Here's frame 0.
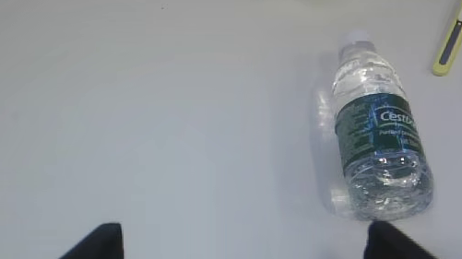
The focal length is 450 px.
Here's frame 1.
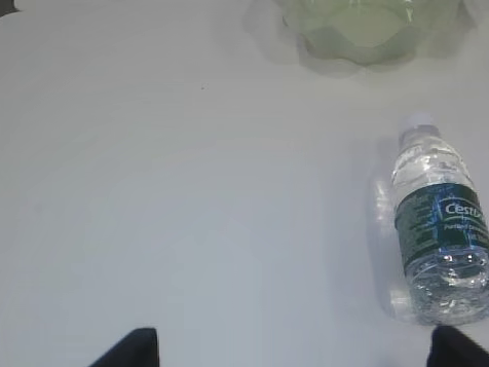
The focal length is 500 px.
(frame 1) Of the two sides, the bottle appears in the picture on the right.
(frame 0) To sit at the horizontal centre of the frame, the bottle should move left.
